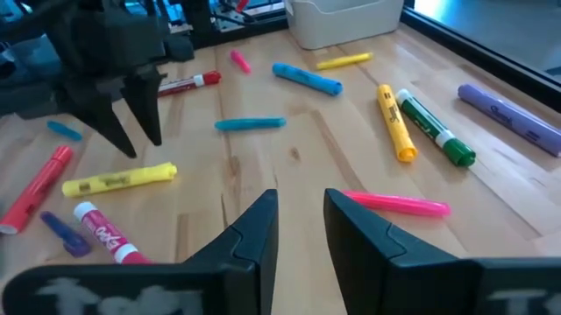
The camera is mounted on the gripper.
As seen in the photo, which lies farther from the camera: the surface at <287, 263> or the surface at <462, 22>?
the surface at <462, 22>

hey which is further back, the surface at <17, 62> or the surface at <327, 73>
the surface at <17, 62>

From this vantage point, how far off is the surface at <357, 156>? In millimetres, please. No need to be exact.
roughly 295 millimetres

What's the range from the camera to the surface at <150, 217>? In millimetres, please. No need to be exact.
roughly 277 millimetres

Depth estimate for the surface at <465, 155>, please. In millimetres, please. No need to be exact.
roughly 255 millimetres

How far would I have to move to get from the surface at <357, 156> to the surface at <150, 217> in a straight line? In millimetres, please. No need to be exact.
roughly 215 millimetres

Can you estimate how far the surface at <462, 22> is from the surface at <17, 62>? In millimetres, please. No need to be exact.
roughly 2922 millimetres

